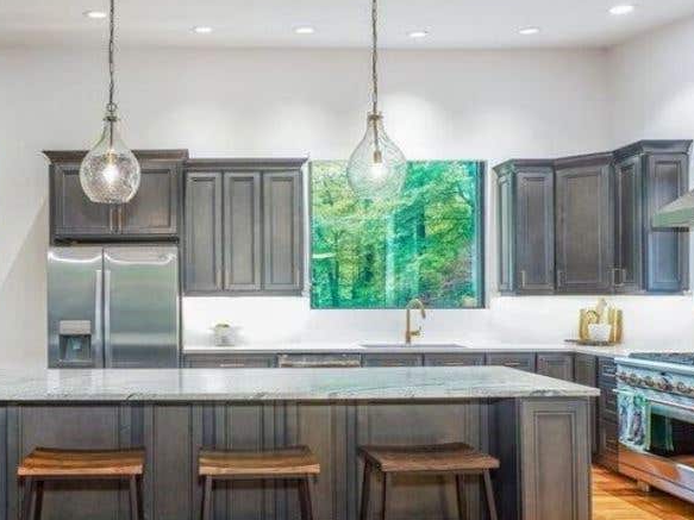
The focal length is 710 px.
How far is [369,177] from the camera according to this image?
355cm

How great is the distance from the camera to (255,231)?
5.47 metres

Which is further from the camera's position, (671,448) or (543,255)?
(543,255)

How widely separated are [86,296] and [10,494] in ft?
6.63

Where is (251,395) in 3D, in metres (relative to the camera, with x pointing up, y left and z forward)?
(-0.57, 0.40, 2.92)

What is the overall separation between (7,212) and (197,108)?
1.76 m

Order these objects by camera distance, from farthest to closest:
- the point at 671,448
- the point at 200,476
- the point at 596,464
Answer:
the point at 596,464
the point at 671,448
the point at 200,476

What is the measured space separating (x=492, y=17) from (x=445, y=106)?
37.7 inches

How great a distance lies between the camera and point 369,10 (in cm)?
508

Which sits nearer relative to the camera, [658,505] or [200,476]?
[200,476]

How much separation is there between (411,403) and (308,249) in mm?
2778

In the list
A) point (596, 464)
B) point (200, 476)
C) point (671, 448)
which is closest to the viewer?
point (200, 476)

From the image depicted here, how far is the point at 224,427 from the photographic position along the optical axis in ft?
10.7

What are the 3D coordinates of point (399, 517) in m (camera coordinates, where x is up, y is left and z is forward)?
(-1.19, -0.23, 3.32)

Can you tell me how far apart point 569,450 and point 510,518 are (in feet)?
1.33

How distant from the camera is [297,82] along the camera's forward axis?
5978 mm

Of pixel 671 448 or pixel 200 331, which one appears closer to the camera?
pixel 671 448

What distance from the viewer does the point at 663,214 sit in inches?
191

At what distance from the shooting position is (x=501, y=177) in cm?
613

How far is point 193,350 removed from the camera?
203 inches

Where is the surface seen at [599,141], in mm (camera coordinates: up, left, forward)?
(977, -2045, 6338)

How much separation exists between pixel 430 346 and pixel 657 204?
1852mm

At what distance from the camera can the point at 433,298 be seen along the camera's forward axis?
6173mm
